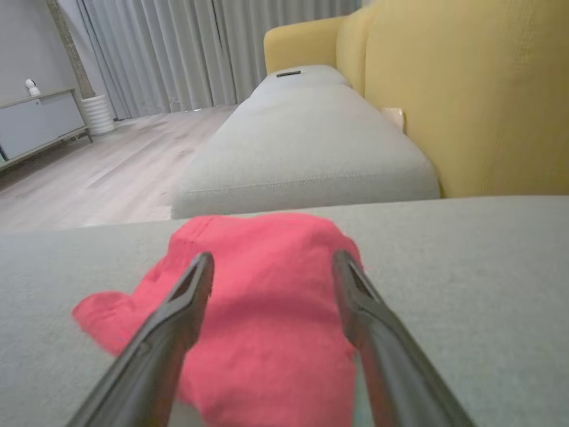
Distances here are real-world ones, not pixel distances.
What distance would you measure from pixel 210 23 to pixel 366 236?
3728 mm

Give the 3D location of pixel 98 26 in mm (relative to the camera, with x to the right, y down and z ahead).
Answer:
(-2097, -2117, 3270)

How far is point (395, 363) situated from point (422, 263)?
222mm

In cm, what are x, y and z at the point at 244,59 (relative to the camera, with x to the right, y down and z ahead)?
(-46.2, -176.0, 344.5)

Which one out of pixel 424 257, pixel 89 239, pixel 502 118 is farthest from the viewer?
pixel 502 118

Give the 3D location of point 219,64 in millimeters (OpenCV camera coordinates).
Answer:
(-761, -1719, 3462)

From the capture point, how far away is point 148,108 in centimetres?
371.4

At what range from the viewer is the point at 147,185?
5.275 ft

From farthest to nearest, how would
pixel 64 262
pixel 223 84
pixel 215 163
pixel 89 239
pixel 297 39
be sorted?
1. pixel 223 84
2. pixel 297 39
3. pixel 215 163
4. pixel 89 239
5. pixel 64 262

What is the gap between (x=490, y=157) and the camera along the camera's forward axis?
19.52 inches

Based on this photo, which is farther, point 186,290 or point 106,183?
point 106,183

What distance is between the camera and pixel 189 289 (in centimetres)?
8.4

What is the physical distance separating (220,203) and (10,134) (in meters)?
2.323

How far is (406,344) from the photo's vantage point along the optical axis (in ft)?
0.221

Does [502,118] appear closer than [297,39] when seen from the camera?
Yes

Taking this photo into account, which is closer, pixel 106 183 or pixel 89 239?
pixel 89 239

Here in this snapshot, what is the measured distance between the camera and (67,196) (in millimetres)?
1609

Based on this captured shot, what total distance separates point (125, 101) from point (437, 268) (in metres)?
4.291

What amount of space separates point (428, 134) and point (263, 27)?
3.238 metres

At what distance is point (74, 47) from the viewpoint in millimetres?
2848

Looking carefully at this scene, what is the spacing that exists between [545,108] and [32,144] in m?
2.865

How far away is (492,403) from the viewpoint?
15.7 cm

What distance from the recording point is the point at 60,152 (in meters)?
2.615
